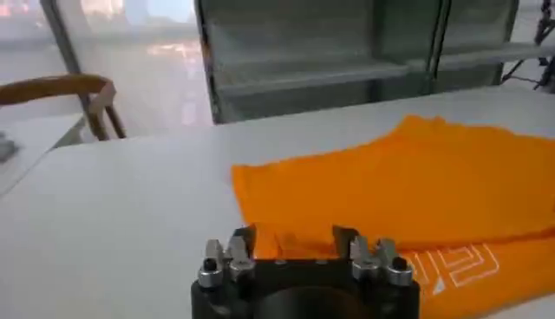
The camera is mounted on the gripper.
how far away is the spot at pixel (193,87) from the camera in this shot
Report lengths in m. Leave out the unit. 1.691
How far off is the orange T-shirt near (408,186) from whoever took this picture? Report lengths in m. Leave out the unit. 0.409
When you look at this photo, can you tell me which of the two, the spot at pixel (506,148) or the spot at pixel (80,120), is positioned farther away from the camera that took it? spot at pixel (80,120)
What's the depth to the spot at pixel (501,263)? Report lengths in m. Leave out the unit. 0.286
If I'm looking through this camera, how far away is the spot at pixel (509,296)? Report lengths in m. Leave out the unit. 0.254
